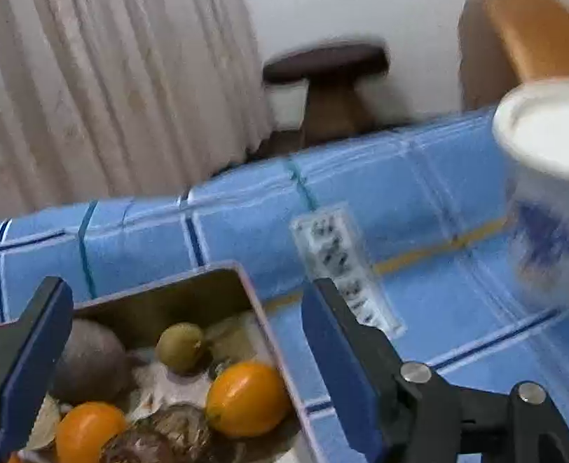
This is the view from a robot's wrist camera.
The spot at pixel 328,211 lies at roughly 0.269 meters from the camera.
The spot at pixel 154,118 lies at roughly 1.625 meters from the camera.
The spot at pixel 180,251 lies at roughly 0.267 meters from the camera.
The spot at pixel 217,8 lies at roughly 1.989 meters from the camera.
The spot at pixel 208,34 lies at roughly 1.920 meters from the camera.
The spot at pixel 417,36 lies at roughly 2.077 meters from the camera.
